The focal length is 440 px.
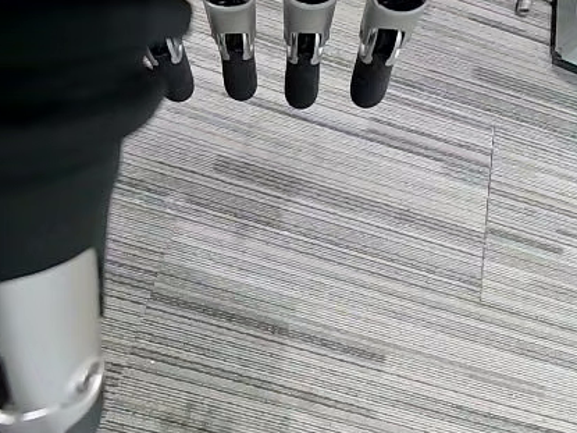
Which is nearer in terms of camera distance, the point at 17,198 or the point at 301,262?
the point at 17,198

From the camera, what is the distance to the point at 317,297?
0.602 meters

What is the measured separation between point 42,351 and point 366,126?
0.666 meters

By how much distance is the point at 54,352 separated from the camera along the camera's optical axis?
0.213ft

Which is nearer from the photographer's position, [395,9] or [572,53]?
[395,9]

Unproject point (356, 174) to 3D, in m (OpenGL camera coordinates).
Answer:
(0.102, 0.063, -0.664)

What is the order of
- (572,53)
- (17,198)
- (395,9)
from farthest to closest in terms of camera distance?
(572,53) > (395,9) > (17,198)

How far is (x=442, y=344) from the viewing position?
621 mm

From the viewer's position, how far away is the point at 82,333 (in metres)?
0.069

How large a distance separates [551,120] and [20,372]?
0.879 m

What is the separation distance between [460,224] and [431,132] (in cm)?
15.4

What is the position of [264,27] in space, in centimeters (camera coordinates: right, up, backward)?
(-3.9, 30.8, -69.7)

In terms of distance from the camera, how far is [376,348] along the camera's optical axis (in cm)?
60.0

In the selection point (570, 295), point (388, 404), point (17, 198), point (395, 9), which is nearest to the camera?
point (17, 198)

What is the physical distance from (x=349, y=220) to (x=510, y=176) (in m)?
0.290

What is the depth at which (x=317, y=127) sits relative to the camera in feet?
2.201

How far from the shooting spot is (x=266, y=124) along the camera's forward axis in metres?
0.654

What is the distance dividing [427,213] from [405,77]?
23.6cm

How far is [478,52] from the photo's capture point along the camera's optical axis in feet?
2.547

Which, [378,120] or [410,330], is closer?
[410,330]

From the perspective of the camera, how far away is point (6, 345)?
0.058 meters

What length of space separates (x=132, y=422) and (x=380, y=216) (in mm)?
424

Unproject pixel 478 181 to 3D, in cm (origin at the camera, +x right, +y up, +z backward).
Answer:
(30.1, 5.6, -70.6)
